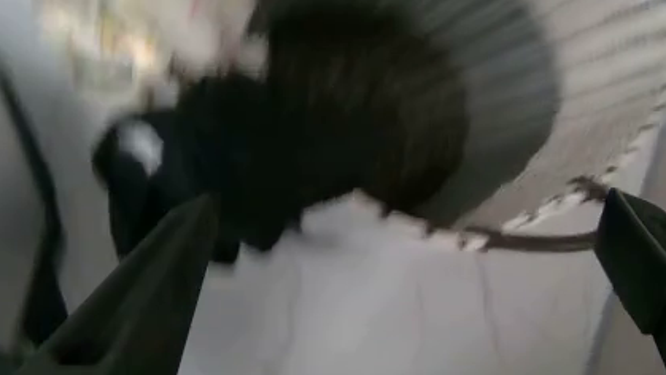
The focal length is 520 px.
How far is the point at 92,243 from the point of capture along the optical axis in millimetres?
698

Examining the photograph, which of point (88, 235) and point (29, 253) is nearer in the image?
point (29, 253)

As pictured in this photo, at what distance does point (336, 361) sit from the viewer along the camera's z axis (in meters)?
0.804

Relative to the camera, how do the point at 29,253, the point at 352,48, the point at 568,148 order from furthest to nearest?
the point at 352,48
the point at 568,148
the point at 29,253

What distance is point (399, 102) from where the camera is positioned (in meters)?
0.849

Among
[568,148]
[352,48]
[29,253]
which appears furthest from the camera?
[352,48]

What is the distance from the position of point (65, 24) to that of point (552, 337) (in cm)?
97.0

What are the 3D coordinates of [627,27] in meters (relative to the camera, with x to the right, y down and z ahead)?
(0.329, -0.179, 0.564)

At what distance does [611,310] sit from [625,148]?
710 millimetres

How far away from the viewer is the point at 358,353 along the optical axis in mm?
820

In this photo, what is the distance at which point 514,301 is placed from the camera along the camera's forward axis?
95.6 cm

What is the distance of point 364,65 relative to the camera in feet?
2.701

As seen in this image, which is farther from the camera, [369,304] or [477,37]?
[369,304]

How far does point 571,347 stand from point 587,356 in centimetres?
5.1

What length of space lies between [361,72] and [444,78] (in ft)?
0.438

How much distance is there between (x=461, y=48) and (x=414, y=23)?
0.076 metres

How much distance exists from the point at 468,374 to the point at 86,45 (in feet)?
2.640

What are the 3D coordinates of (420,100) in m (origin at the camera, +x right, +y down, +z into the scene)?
(0.139, -0.136, 0.821)

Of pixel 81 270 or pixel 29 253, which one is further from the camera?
pixel 81 270

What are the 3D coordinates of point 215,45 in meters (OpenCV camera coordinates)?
(-0.073, -0.089, 0.336)

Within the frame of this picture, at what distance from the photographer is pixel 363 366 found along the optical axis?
0.819 m

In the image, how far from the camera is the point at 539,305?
0.980m

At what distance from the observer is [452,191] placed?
685 mm
